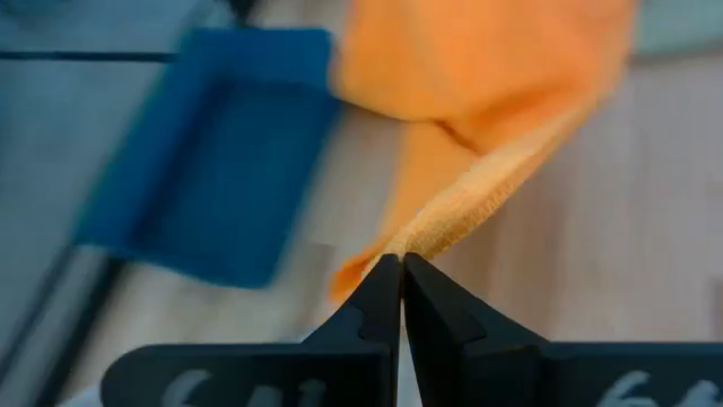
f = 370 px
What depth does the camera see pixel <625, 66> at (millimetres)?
322 millimeters.
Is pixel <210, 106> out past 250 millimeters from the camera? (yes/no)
Yes.
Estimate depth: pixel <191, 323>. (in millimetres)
336 millimeters.
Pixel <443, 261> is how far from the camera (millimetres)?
297 millimeters.
